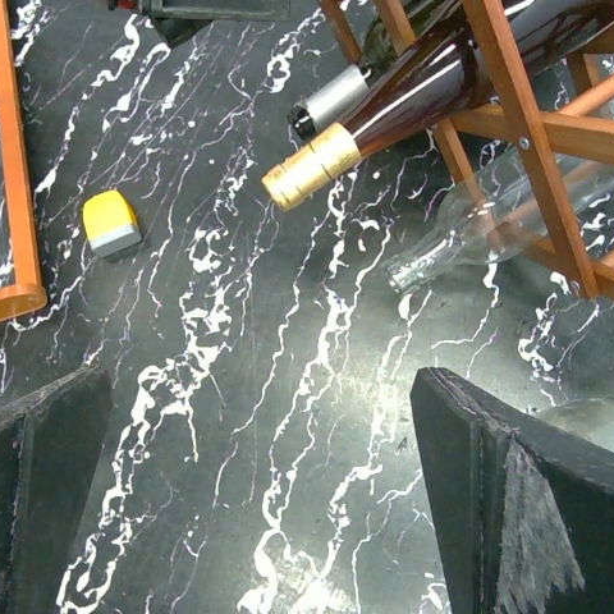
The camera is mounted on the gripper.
### If one person said the small yellow block at (111,227) is left of the wine bottle at (322,102) and another said the wine bottle at (322,102) is left of the small yellow block at (111,227), which claim would be wrong, the second claim or the first claim?
a) the second claim
b) the first claim
a)

### To slip past the small yellow block at (111,227) without contact, should the gripper travel along the right or left part of the frame?
a) right
b) left
a)

